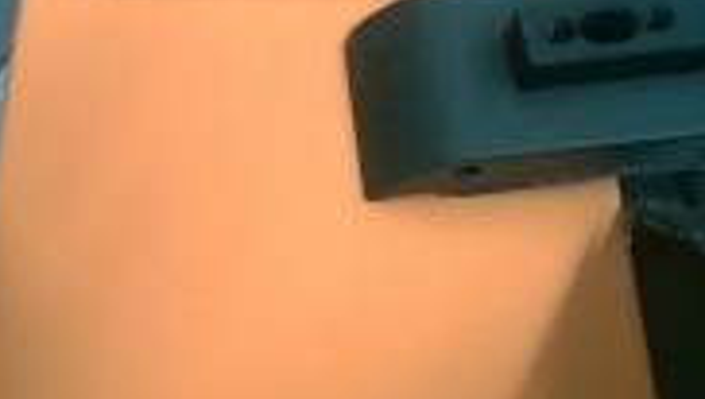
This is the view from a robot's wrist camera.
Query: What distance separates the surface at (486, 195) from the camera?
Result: 92 mm
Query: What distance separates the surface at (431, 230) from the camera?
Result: 91 mm
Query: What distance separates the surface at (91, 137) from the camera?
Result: 91 mm
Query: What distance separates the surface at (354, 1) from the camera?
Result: 98 mm
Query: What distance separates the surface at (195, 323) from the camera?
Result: 86 mm
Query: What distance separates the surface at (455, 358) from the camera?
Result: 87 mm
